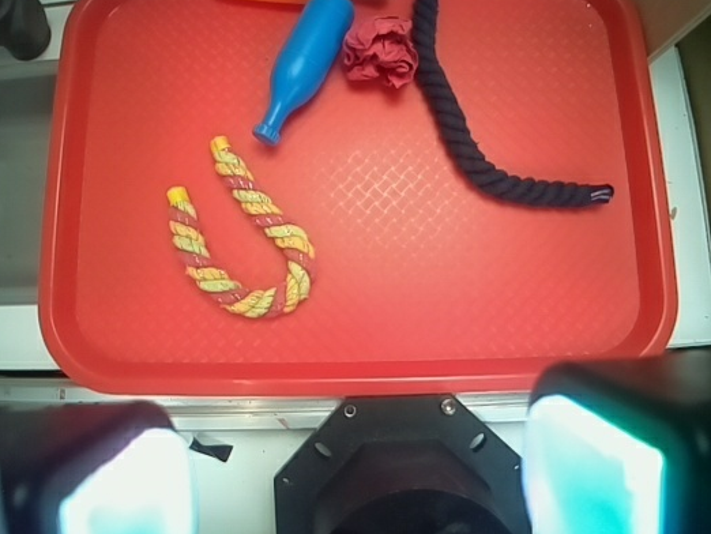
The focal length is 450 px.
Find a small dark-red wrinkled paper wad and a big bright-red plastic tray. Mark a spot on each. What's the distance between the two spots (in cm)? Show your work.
Small dark-red wrinkled paper wad: pixel (380, 53), depth ~ 27.6 cm
Big bright-red plastic tray: pixel (358, 309), depth ~ 28.3 cm
Offset across the image ~ 16.0 cm
Depth offset = 28.3 - 27.6 = 0.7 cm
Straight-line distance = sqrt(offset across the image**2 + depth offset**2) = sqrt(16.0**2 + 0.7**2) = 16.0 cm
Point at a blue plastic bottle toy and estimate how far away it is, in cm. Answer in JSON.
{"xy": [304, 64], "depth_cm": 27.7}
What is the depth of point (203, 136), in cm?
29.6
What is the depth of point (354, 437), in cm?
25.4
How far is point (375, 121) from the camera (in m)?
0.30
